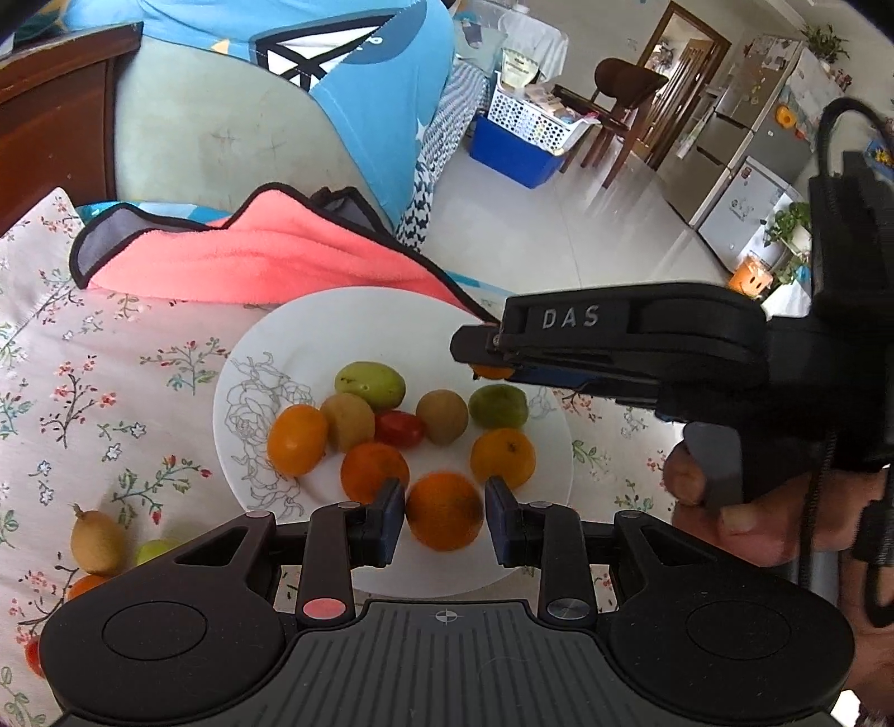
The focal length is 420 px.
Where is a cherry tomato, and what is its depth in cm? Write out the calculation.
Position in the image: (398, 428)
Edges: (375, 424), (425, 436)
Apparent size = √((425 − 375)² + (436 − 424)²) = 51 px
Actual size ≈ 2.7 cm
Distance = focal length × actual size / apparent size = 420 × 2.7 / 51 = 22.2 cm
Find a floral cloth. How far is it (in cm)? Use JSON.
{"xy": [101, 392], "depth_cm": 17.4}
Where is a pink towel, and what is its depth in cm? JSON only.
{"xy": [269, 263], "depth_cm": 25.5}
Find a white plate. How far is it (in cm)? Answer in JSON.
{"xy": [313, 330], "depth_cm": 24.8}
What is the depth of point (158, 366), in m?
0.201
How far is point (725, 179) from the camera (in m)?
2.091
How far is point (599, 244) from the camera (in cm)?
146.1
